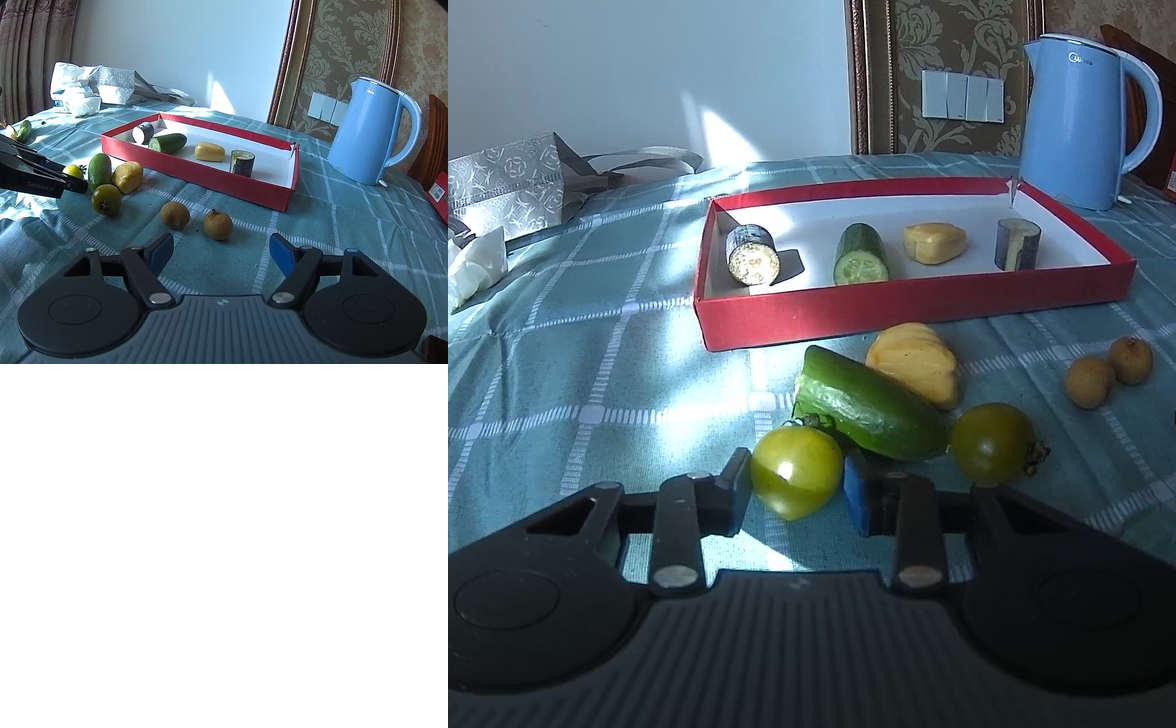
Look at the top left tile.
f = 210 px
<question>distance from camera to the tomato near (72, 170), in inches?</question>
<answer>8.5</answer>
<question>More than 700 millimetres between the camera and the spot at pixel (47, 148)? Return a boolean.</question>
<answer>false</answer>
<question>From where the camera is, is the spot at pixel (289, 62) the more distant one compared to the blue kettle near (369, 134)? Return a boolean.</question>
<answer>true</answer>
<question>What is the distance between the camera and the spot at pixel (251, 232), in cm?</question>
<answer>22.5</answer>
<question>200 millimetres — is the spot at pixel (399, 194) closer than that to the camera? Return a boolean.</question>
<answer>false</answer>
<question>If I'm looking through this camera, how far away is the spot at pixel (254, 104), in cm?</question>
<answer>76.0</answer>
